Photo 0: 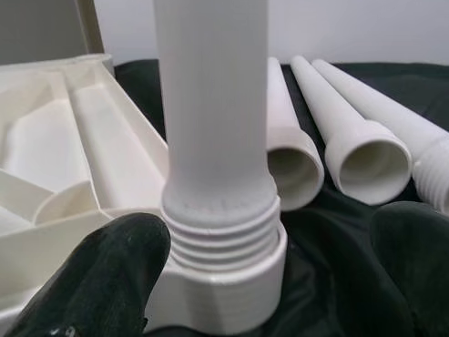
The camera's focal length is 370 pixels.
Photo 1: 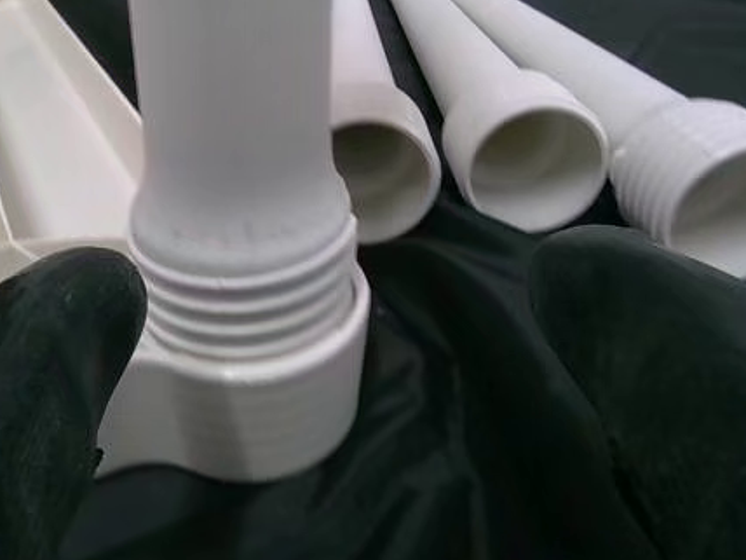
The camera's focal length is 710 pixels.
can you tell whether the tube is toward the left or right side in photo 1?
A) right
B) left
A)
